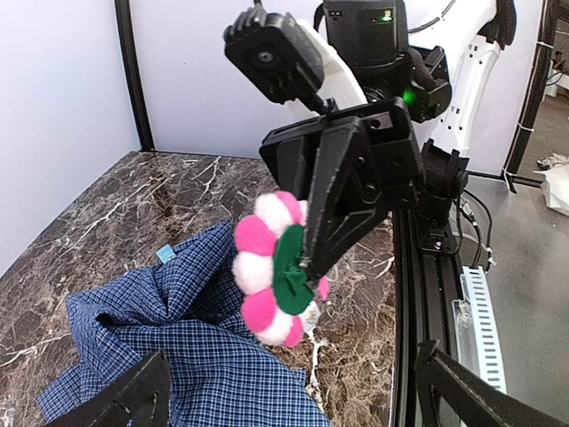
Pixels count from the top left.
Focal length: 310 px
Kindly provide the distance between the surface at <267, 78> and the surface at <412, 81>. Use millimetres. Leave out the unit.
151
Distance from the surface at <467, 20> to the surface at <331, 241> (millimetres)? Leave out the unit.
329
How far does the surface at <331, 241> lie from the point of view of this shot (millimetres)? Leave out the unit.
158
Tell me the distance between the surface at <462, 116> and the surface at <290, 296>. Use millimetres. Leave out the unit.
415
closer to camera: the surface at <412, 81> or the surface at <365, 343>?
surface at <412, 81>
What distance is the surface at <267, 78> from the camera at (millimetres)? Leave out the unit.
154
